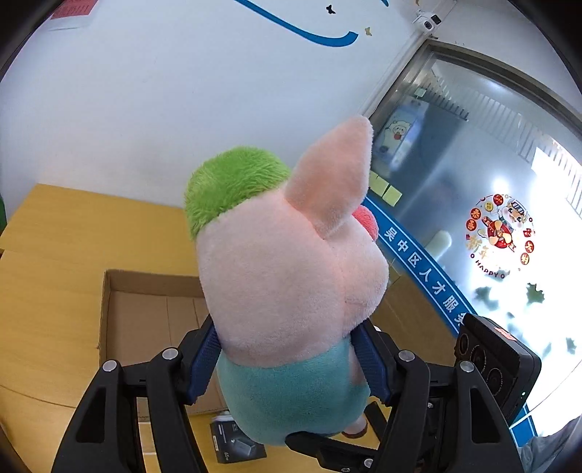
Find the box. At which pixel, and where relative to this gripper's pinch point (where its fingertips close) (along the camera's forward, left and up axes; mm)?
(146, 320), offset (312, 340, -135)

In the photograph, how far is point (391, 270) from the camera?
2.731ft

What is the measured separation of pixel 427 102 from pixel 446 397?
1.13 metres

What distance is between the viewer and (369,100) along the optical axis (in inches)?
32.22

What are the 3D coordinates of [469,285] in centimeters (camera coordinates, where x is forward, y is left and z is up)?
(57.9, -63.6, -12.1)

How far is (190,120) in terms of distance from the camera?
629mm

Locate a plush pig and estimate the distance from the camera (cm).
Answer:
(287, 269), 8.3 cm

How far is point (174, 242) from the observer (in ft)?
2.30

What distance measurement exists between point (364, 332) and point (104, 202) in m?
0.92

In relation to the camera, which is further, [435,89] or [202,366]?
[435,89]

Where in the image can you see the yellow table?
(51,320)

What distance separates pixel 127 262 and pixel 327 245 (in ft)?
2.14

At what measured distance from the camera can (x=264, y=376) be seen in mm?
88

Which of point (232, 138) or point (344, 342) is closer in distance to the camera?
point (344, 342)

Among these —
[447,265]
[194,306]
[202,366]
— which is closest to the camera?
[202,366]

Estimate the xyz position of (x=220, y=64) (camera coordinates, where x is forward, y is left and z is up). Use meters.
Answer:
(0.521, 0.220, 0.616)

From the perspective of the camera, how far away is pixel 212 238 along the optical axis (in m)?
0.09

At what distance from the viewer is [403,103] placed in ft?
2.60

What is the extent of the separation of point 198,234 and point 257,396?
0.267 ft

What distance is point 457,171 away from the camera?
2.062 feet
